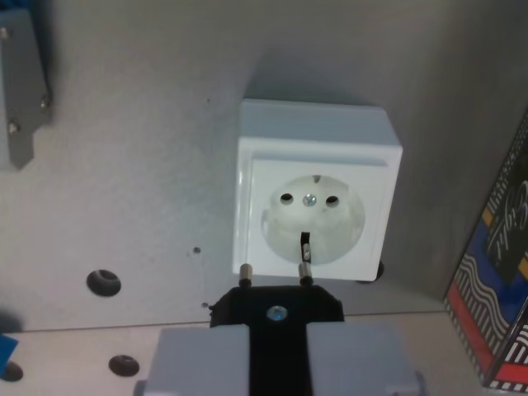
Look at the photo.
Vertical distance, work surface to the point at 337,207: 3 centimetres
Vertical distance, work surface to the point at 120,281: 0 centimetres
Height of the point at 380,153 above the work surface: 5 centimetres
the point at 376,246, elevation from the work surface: 5 centimetres
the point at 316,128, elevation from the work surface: 3 centimetres
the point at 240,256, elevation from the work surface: 5 centimetres
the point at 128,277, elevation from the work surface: 0 centimetres
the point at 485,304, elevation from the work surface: 4 centimetres
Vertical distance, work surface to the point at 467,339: 3 centimetres
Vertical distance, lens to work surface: 21 centimetres
